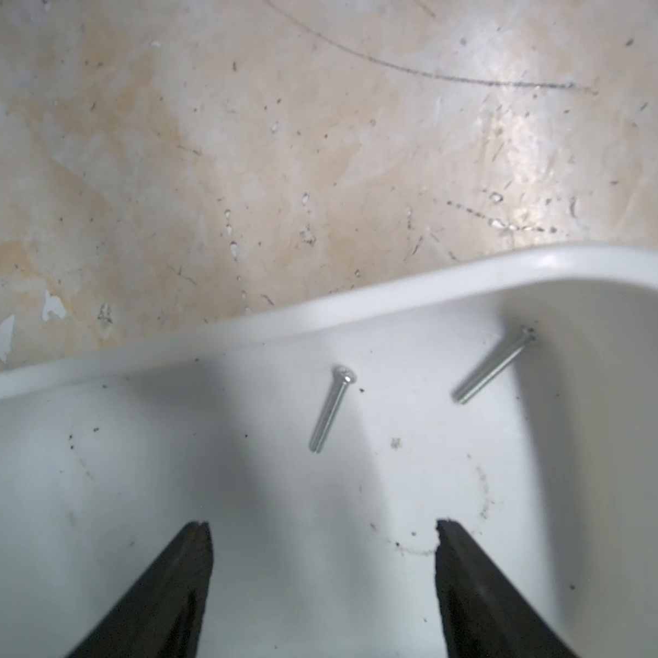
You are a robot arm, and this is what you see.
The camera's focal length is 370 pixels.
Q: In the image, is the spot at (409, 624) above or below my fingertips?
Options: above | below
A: below
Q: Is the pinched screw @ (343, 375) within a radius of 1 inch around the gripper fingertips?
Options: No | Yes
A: No
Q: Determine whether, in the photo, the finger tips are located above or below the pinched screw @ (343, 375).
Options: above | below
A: below
